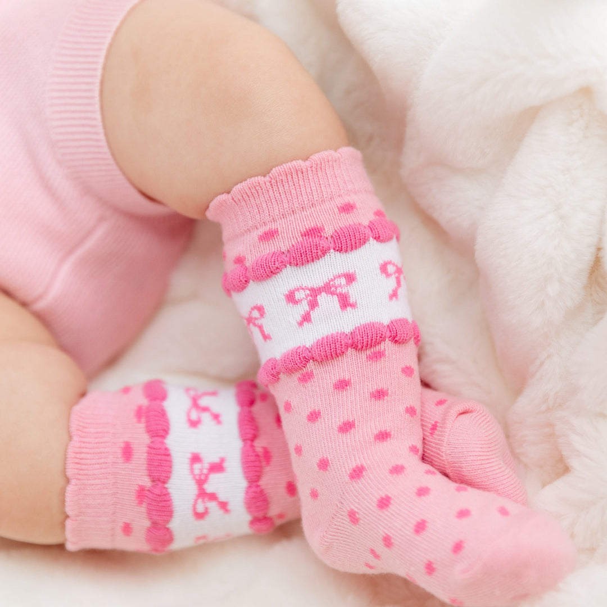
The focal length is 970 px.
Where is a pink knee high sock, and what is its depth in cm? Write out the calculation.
Pixel: (226, 465)
Opposite edges: (69, 476), (503, 439)
Apparent span = sqrt((503 - 69)**2 + (476 - 439)**2) = 436 px
Physical span ~ 17.5 cm
Depth = focal length * physical span / apparent span = 970 * 17.5 / 436 = 38.9 cm
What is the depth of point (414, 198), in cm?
41.5
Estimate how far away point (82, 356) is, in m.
0.453
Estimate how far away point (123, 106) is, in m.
0.392
